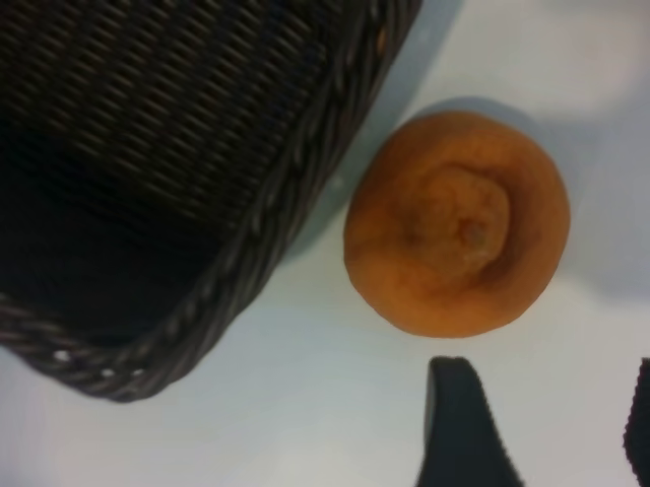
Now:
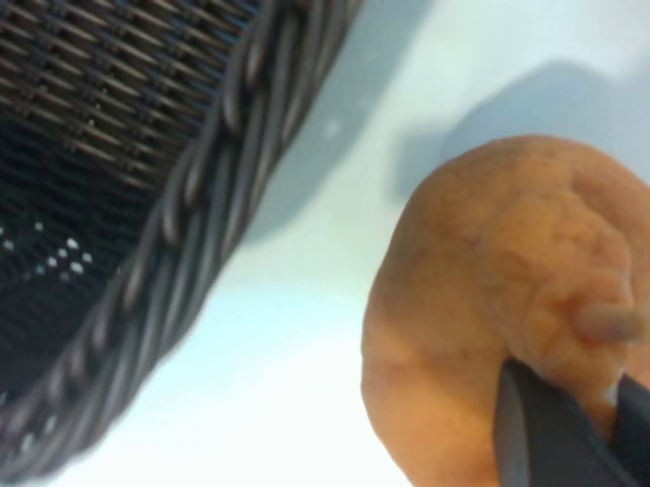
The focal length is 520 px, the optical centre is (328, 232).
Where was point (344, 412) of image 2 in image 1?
[347, 413]
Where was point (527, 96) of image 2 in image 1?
hidden
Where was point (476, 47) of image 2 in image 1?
hidden
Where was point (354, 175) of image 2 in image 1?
hidden
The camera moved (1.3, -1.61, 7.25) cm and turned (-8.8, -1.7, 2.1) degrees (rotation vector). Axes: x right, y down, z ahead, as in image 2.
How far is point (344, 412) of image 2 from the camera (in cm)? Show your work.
In image 1: (347, 413)
Lens distortion: small
Corrected for the turn = (347, 413) rotated by (8.8, 1.7, -2.1) degrees = (366, 327)
Shift in y = 327 − 412 = -85 px
Pixels from centre = 327 − 232 = 95 px
Depth = (focal length × move down − pixels from centre × move ahead) ÷ shift = (520 × (-1.61) − 95 × 7.25) ÷ (-85) = (-837.2 − 688.75) ÷ (-85) = -1525.95 ÷ (-85) = 18.0 cm
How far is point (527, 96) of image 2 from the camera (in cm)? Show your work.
In image 1: hidden, so can't triangulate
Depth ≈ 16.2 cm
